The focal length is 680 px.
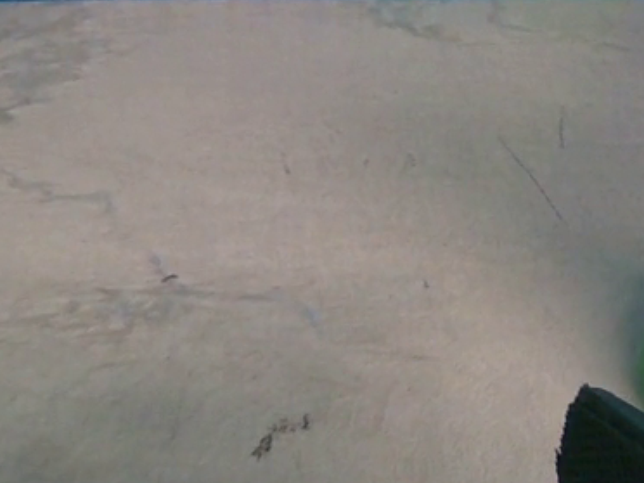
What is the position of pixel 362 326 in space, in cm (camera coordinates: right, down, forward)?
(1.4, 3.0, 24.6)

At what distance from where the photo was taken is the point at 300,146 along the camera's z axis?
0.327 m

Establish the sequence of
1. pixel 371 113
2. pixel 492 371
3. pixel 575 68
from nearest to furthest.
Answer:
pixel 492 371 → pixel 371 113 → pixel 575 68

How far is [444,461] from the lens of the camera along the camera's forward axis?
20.9 centimetres

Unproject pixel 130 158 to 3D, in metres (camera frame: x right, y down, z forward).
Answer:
(-0.091, -0.040, 0.314)

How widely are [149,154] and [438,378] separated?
0.170 meters

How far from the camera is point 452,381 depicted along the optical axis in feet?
0.756

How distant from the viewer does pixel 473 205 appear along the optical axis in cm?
29.9

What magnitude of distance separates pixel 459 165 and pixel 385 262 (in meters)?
0.077

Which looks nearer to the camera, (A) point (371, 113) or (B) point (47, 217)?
(B) point (47, 217)

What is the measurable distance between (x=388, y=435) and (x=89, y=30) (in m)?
0.324

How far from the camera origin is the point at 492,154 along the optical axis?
0.327 meters

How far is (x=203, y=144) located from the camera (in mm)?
323

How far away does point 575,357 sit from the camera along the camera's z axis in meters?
0.241

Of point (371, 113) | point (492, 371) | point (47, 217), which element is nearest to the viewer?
point (492, 371)

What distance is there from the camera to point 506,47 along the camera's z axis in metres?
0.411

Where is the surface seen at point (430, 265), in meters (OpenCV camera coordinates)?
(0.041, 0.009, 0.270)

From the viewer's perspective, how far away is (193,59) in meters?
0.388

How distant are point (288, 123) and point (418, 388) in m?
0.163

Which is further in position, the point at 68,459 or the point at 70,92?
the point at 70,92

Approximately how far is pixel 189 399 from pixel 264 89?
19.9 cm

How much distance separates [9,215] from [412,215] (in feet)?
0.567

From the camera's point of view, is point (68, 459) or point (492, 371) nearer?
point (68, 459)
